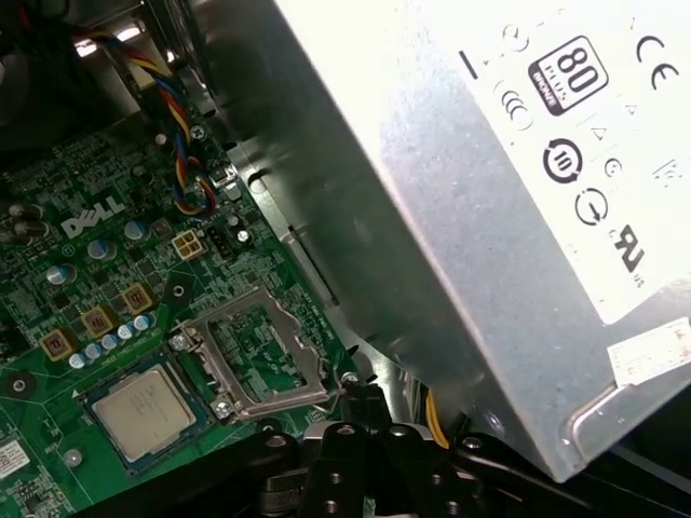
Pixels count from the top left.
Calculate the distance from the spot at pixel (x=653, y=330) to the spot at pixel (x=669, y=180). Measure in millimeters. 24mm
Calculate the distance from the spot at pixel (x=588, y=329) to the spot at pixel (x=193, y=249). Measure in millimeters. 157mm
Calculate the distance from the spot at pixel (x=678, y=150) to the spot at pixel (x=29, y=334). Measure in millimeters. 221mm
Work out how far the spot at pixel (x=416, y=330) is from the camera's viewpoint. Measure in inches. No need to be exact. Roughly 4in from the viewpoint.
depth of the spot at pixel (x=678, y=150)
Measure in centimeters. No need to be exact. It's about 7cm away.
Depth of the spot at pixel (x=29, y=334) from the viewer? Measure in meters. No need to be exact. Roughly 0.18m from the viewpoint.
